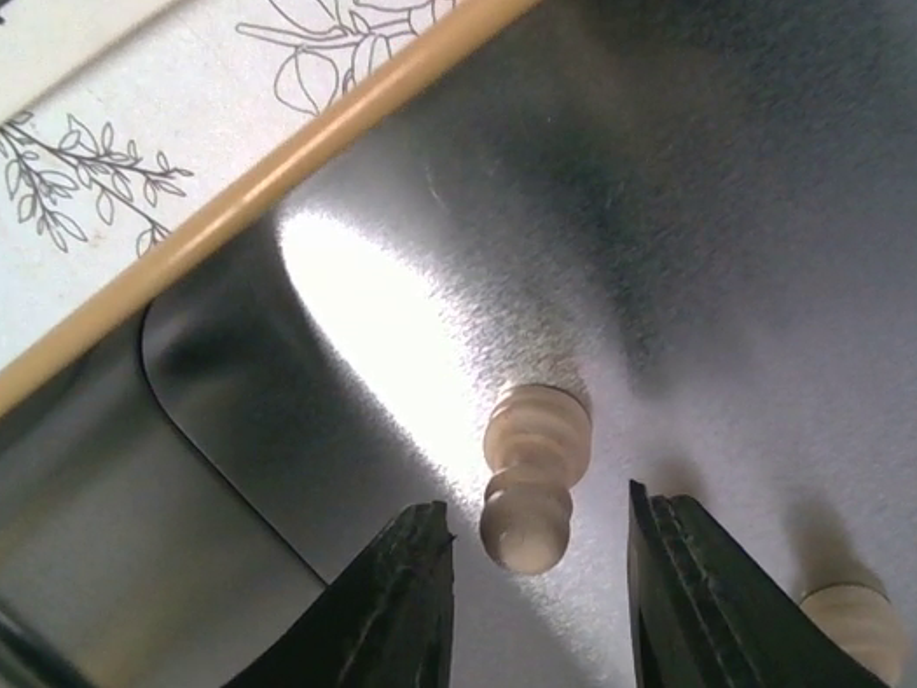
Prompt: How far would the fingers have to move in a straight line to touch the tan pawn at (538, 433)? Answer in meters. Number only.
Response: 0.017

